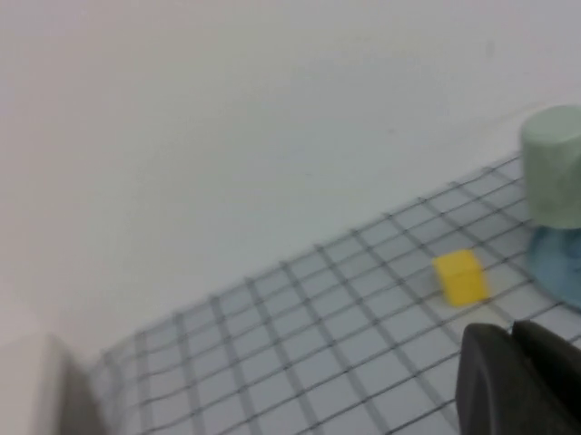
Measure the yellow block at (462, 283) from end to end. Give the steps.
True span: about 5.1 cm
Edges: (452, 252), (469, 302)
Span in the image = sqrt((469 - 452)^2 + (302 - 252)^2) = 53 px
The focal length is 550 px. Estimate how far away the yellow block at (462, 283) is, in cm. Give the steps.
Distance from the camera = focal length * true span / span in the image = 550 * 5.1 / 53 = 52.9 cm
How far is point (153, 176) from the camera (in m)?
0.63
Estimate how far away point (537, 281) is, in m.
0.53
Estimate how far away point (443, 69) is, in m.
0.67
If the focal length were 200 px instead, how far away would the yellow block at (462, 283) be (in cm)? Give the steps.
Distance from the camera = focal length * true span / span in the image = 200 * 5.1 / 53 = 19.2 cm
